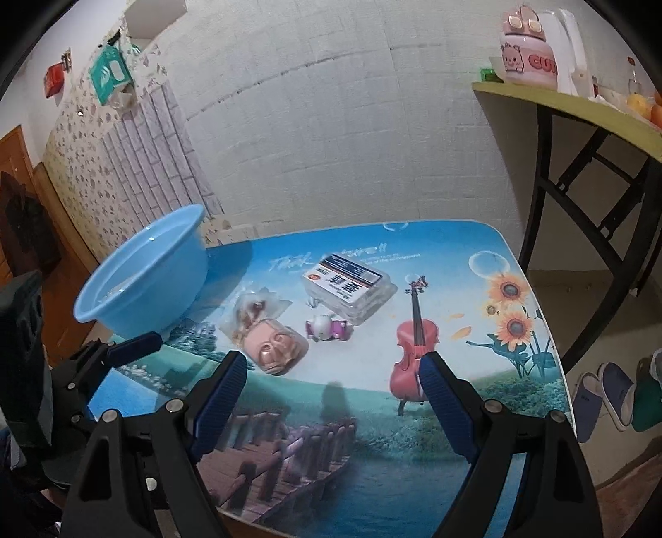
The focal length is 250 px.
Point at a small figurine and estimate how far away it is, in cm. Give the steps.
Location: (322, 327)
Edges: (305, 328), (347, 327)
Size in the image = √((347 - 305)² + (328 - 327)²) = 42 px
Physical size ≈ 3.5 cm
Distance = focal length × physical size / size in the image = 250 × 3.5 / 42 = 20.8 cm
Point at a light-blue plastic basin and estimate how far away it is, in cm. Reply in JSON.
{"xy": [148, 282], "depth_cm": 22.2}
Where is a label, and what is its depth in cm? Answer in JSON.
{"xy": [336, 275], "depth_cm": 24.4}
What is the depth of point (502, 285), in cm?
21.3
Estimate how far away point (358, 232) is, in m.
0.34
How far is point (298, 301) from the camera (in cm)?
26.5
